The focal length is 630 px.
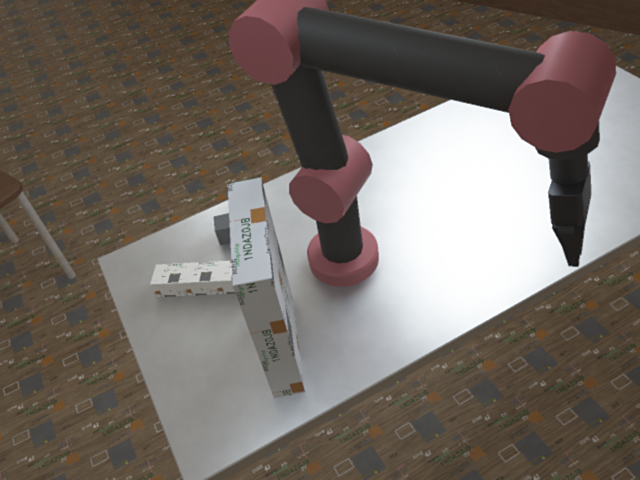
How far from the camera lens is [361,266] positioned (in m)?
1.08

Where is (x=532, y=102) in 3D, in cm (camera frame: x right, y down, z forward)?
(23.9, -15.5, 70.7)

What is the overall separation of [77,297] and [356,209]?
1616 mm

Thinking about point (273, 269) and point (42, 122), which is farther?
point (42, 122)

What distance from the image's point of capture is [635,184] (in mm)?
1178

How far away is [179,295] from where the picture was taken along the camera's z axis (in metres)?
1.14

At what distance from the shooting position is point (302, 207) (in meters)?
1.00

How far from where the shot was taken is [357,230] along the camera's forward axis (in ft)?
3.48

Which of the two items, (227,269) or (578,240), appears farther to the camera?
(227,269)

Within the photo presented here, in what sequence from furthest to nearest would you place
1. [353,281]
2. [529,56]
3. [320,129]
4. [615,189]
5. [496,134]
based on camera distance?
[496,134], [615,189], [353,281], [320,129], [529,56]

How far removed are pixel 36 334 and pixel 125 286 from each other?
124.7 cm

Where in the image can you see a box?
(192, 279)

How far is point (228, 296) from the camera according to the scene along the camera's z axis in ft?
3.68

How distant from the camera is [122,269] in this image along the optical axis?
1.20m

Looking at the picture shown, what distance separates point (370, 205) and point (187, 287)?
38.6 centimetres

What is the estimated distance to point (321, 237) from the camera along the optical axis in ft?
3.51

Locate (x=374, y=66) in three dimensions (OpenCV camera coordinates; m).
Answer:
(0.067, -0.214, 0.774)

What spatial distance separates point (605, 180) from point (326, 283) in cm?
57.3
